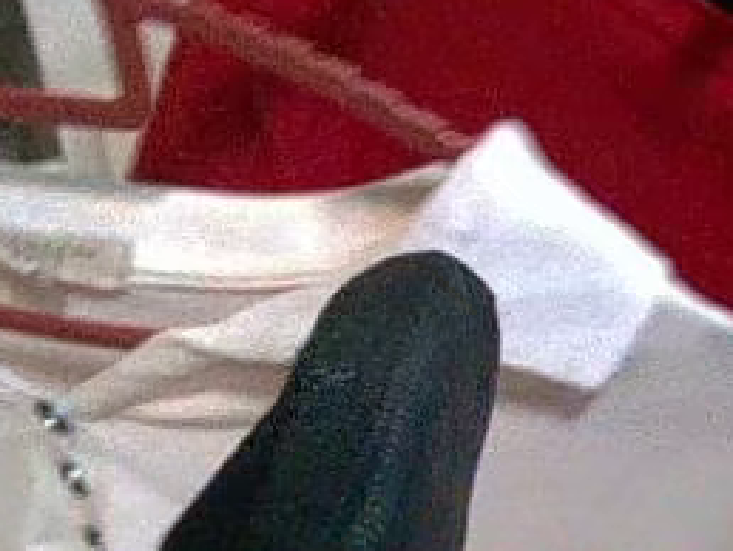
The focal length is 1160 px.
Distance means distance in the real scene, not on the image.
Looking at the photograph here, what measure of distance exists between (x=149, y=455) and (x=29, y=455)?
0.135 ft

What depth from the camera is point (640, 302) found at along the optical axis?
0.796 feet

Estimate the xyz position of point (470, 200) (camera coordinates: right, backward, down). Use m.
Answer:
(0.022, -0.240, -0.016)

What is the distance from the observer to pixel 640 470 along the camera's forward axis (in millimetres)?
275

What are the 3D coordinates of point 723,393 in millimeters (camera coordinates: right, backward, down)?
(81, -256, 27)

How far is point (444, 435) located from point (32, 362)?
0.250 metres

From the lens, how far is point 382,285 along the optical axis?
0.091m

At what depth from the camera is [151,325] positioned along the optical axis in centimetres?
29.4

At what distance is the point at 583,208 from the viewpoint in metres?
0.242

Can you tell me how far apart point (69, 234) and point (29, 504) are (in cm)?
9.0

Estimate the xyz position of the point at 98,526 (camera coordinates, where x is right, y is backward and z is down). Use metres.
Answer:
(-0.070, -0.329, 0.067)

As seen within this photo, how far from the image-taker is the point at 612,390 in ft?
0.847

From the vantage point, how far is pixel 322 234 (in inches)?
10.78

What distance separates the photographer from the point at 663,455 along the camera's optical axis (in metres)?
0.271

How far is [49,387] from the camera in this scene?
322mm
